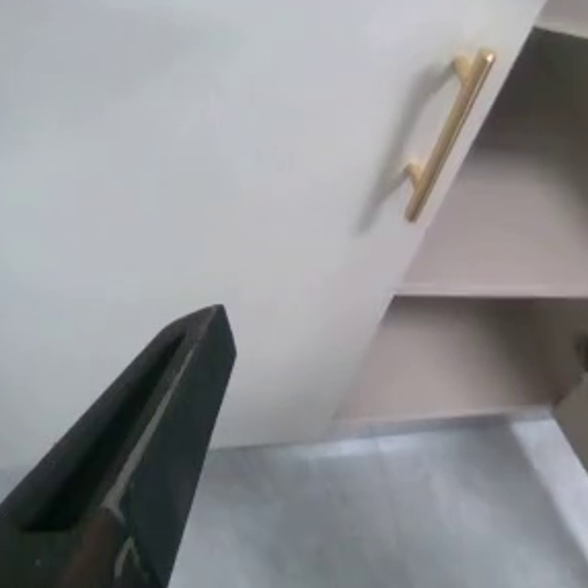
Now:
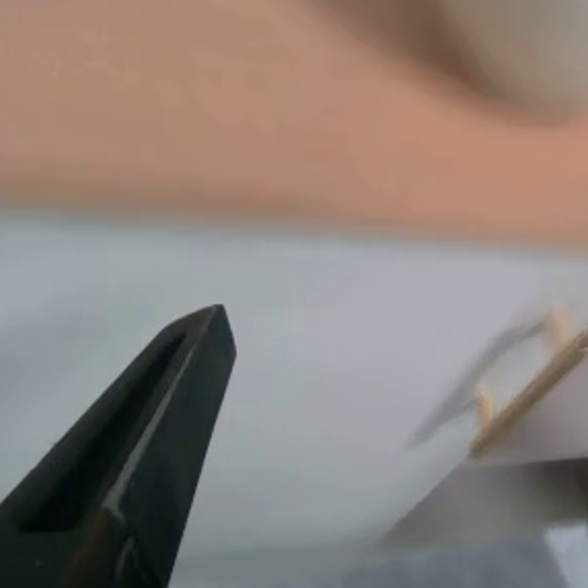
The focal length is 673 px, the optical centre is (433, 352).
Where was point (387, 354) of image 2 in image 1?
[318, 73]
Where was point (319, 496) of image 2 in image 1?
[280, 296]
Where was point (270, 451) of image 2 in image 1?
[228, 206]
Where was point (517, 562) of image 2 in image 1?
[488, 459]
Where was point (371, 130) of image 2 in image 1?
out of view
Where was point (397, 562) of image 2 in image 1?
[372, 453]
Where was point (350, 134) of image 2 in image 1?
out of view
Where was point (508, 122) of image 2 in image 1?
out of view
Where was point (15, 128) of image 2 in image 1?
out of view
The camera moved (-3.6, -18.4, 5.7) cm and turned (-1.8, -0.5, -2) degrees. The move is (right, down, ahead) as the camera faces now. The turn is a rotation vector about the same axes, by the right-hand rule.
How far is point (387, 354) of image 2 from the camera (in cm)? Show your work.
Same point in image 1: (318, 73)
Lens distortion: small
Corrected for the turn = (318, 73) rotated by (1.8, 0.5, 2) degrees = (333, 44)
Disparity in y = 44 − 354 = -310 px
Pixels from centre = 44 − 352 = -308 px
Depth = (focal length × move down − pixels from centre × move ahead) ÷ disparity = (673 × (-18.4) − (-308) × 5.7) ÷ (-310) = (-12383.2 − (-1755.6)) ÷ (-310) = -10627.6 ÷ (-310) = 34.3 cm
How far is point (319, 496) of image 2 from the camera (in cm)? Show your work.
Same point in image 1: (280, 296)
Lens distortion: small
Corrected for the turn = (280, 296) rotated by (1.8, 0.5, 2) degrees = (288, 270)
Disparity in y = 270 − 496 = -226 px
Pixels from centre = 270 − 352 = -82 px
Depth = (focal length × move down − pixels from centre × move ahead) ÷ disparity = (673 × (-18.4) − (-82) × 5.7) ÷ (-226) = (-12383.2 − (-467.4)) ÷ (-226) = -11915.8 ÷ (-226) = 52.7 cm
